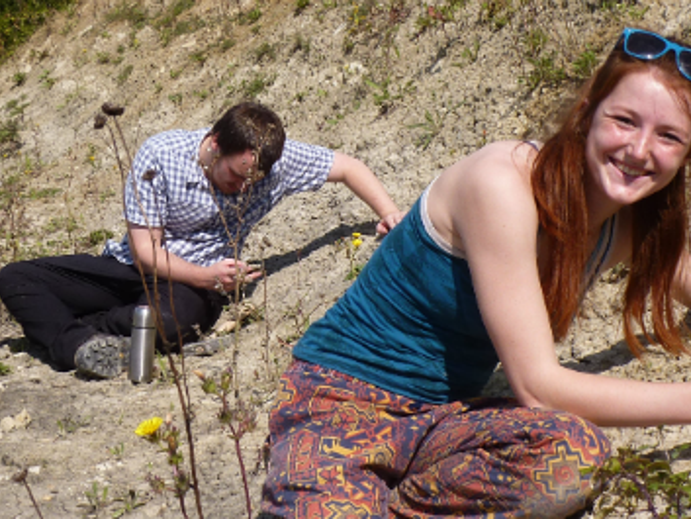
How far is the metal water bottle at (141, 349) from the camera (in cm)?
379.1
